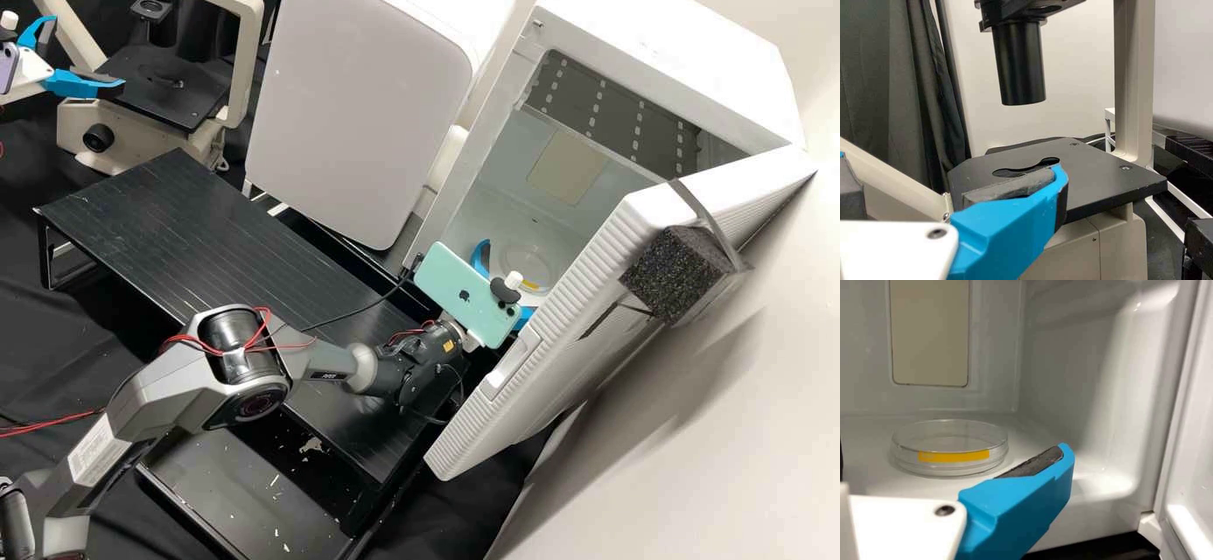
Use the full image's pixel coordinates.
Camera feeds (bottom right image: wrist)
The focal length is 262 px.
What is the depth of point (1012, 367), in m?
0.38
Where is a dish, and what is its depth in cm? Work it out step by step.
Position in the image: (951, 465)
Endpoints: (890, 448), (1008, 448)
Span in pixels = 1008 - 890 = 118 px
Real span: about 8.5 cm
Distance = focal length * real span / span in pixels = 262 * 8.5 / 118 = 18.9 cm
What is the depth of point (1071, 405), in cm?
25.2
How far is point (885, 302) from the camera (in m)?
0.32
